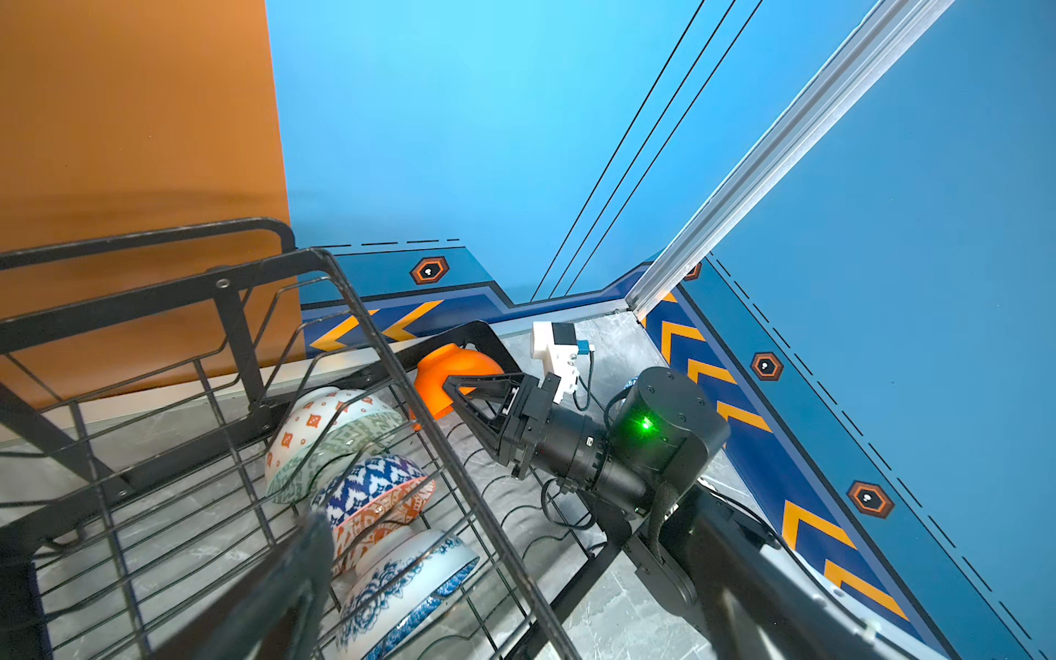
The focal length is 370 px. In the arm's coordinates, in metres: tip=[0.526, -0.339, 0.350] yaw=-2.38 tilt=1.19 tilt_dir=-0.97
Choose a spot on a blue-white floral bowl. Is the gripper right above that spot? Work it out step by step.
Blue-white floral bowl: pixel (390, 606)
Spot straight below the gripper: (395, 612)
Offset right in the image ≈ -0.003 m
Offset up in the image ≈ 0.003 m
Image right, in the arm's axes = (cos(yaw), sin(yaw)) = (cos(-2.38), sin(-2.38)) = (-0.724, -0.690)
Image up, in the arm's axes = (-sin(yaw), cos(yaw)) = (0.690, -0.724)
Move = offset right × image right + offset up × image up = -0.003 × (-0.724, -0.690) + 0.003 × (0.690, -0.724) = (0.004, 0.000) m
Target = tip + move = (0.526, -0.339) + (0.004, 0.000) = (0.530, -0.339) m
Length of the move = √(0.004² + 0.000²) = 0.004 m
Lined up (within 0.02 m)? 0.004 < 0.02, so yes
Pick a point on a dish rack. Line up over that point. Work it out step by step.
Dish rack: pixel (155, 560)
Spot straight below the gripper: (395, 612)
Offset right in the image ≈ -0.176 m
Offset up in the image ≈ 0.035 m
Image right, in the arm's axes = (cos(yaw), sin(yaw)) = (cos(-2.38), sin(-2.38)) = (-0.724, -0.690)
Image up, in the arm's axes = (-sin(yaw), cos(yaw)) = (0.690, -0.724)
Move = offset right × image right + offset up × image up = -0.176 × (-0.724, -0.690) + 0.035 × (0.690, -0.724) = (0.152, 0.096) m
Target = tip + move = (0.526, -0.339) + (0.152, 0.096) = (0.678, -0.243) m
Length of the move = √(0.152² + 0.096²) = 0.180 m
Lined up to begin with (within 0.02 m)? 0.180 ≥ 0.02, so no
